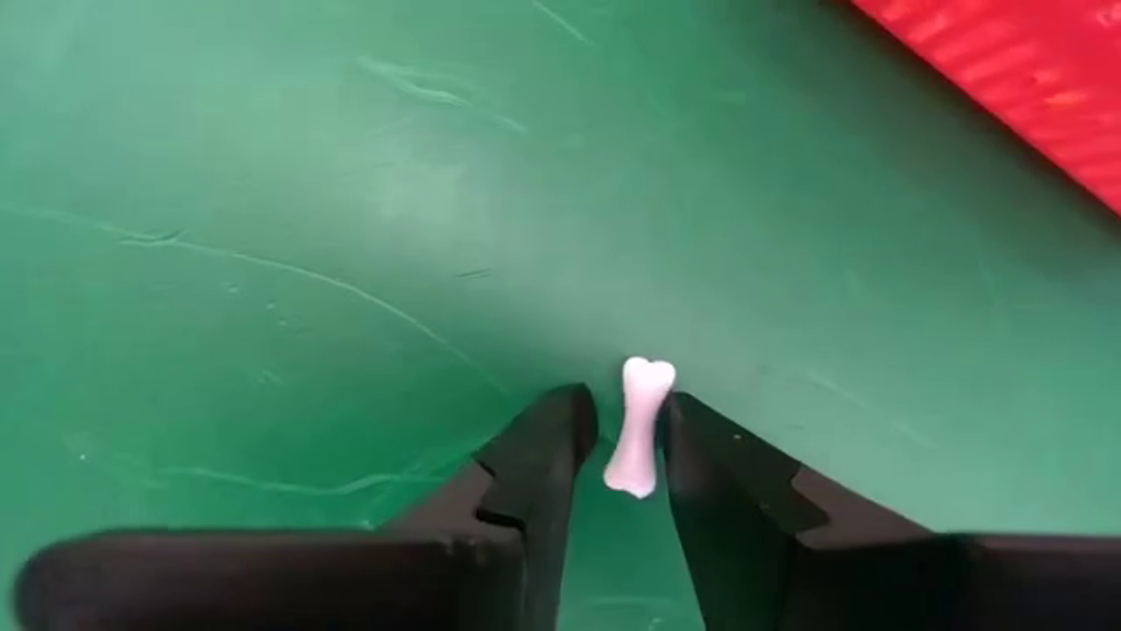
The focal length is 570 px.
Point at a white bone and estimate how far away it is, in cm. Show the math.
Position in the image: (636, 426)
Edges: (627, 493), (650, 362)
Size in pixels = sqrt((650 - 627)^2 + (493 - 362)^2) = 133 px
Physical size ≈ 2.2 cm
Distance = focal length * physical size / size in pixels = 570 * 2.2 / 133 = 9.4 cm
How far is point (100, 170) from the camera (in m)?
0.082
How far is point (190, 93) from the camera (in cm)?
8.4
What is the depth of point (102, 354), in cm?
8.3
